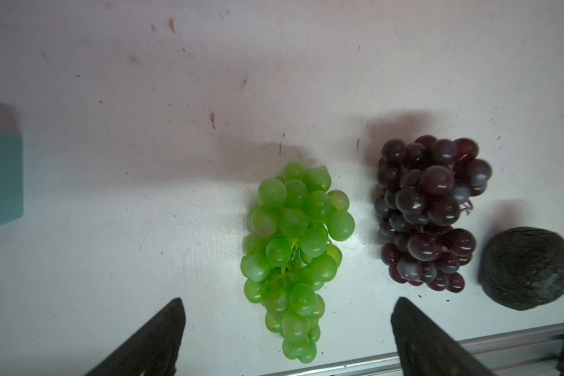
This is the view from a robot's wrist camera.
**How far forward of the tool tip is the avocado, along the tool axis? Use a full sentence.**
The forward distance from the fingertips along the tool axis to the avocado is 80 mm.

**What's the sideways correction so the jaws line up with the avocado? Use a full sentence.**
The left/right gap between the gripper fingers and the avocado measures 220 mm to the right.

